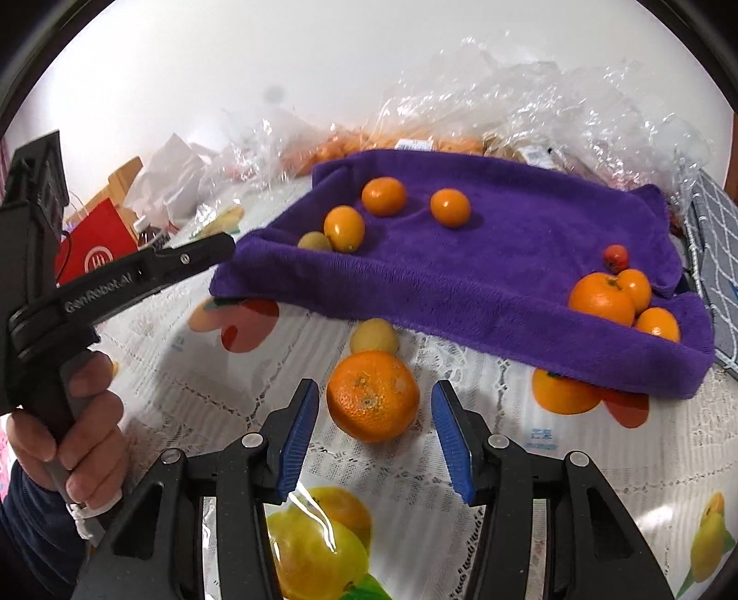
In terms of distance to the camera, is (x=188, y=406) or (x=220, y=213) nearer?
(x=188, y=406)

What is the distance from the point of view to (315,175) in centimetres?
26.5

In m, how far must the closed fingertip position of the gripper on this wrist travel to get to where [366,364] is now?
0.019

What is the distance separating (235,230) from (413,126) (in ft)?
0.877

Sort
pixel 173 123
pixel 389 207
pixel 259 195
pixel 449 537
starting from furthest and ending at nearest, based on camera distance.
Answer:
pixel 173 123 > pixel 259 195 > pixel 389 207 > pixel 449 537

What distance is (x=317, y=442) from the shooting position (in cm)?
12.7

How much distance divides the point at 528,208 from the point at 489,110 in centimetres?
18.1

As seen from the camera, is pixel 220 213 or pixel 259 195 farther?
pixel 259 195

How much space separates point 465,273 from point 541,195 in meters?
0.154

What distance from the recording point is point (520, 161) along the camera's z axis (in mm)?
256

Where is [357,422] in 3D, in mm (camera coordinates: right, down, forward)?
(-7, 44, 109)

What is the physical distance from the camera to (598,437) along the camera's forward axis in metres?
0.100

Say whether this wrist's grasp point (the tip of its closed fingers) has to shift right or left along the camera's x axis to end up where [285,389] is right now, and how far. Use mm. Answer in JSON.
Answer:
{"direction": "left", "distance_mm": 51}

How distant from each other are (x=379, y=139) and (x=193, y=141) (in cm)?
52.3

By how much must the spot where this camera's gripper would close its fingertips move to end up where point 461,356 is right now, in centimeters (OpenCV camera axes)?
(4.6, -1.4, 1.9)

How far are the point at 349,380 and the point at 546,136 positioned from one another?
35.1 cm

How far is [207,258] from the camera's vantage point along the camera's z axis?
142 mm

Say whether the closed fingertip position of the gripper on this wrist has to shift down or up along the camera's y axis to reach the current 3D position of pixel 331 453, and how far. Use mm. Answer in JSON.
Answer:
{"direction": "down", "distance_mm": 29}

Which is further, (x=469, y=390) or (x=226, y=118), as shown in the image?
(x=226, y=118)

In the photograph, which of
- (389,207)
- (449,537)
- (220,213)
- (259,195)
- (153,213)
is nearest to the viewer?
(449,537)

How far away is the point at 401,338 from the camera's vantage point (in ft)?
0.532

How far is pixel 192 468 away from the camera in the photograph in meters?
0.062

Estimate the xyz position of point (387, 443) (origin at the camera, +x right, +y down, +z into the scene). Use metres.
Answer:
(0.006, 0.061, 0.124)

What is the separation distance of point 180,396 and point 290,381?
3.32 inches

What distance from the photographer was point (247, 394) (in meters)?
0.148

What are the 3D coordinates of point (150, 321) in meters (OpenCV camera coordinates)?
(-0.215, 0.007, 0.210)

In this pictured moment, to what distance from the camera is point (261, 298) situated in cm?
20.2
